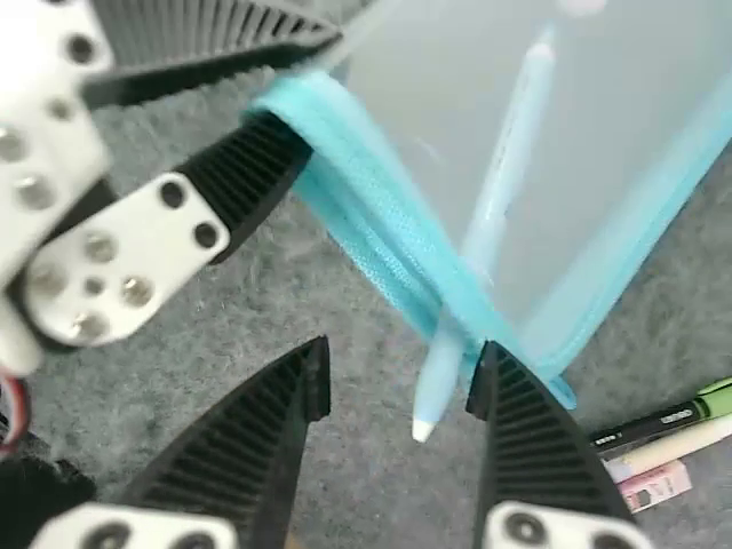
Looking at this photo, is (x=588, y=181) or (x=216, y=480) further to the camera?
(x=588, y=181)

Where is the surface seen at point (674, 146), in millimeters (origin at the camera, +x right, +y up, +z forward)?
(140, 60, 244)

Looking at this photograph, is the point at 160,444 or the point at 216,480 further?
the point at 160,444

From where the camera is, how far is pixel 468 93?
0.23 m

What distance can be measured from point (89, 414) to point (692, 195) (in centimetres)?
31.7

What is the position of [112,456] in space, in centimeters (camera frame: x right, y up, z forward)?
(-13.7, -9.4, 26.7)

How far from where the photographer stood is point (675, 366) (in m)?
0.27

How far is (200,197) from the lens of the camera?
123 millimetres

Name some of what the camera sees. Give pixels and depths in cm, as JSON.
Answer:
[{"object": "highlighter", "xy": [676, 414], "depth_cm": 27.0}]

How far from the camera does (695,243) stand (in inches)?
10.11

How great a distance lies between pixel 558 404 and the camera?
0.10 metres

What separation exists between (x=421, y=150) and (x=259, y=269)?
95mm

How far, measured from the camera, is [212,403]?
26.4cm

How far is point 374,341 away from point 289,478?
16.1 cm

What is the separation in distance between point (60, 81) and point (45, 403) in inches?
8.57

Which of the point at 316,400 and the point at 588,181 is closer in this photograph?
the point at 316,400

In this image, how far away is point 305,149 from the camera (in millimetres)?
144

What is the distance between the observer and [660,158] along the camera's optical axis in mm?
245
